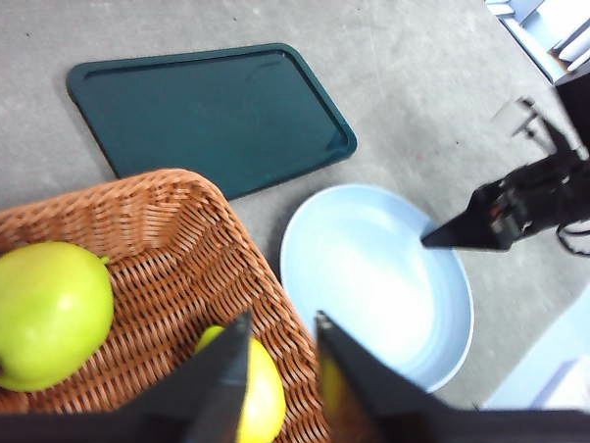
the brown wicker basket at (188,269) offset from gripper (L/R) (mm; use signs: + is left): +75
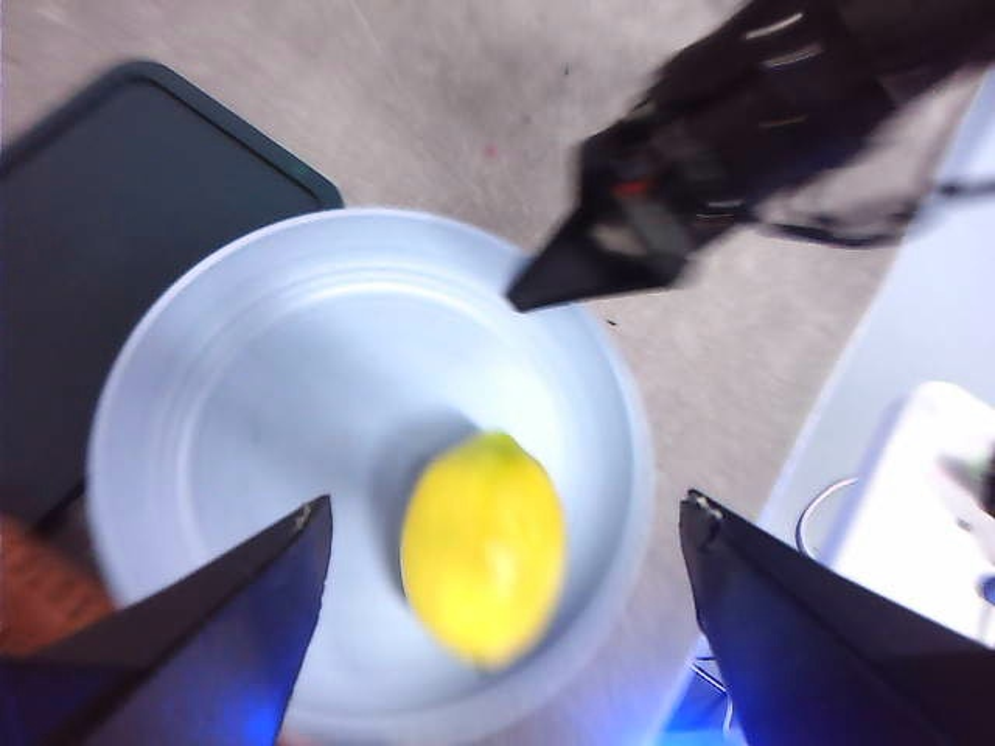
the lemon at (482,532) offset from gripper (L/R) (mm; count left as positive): +11
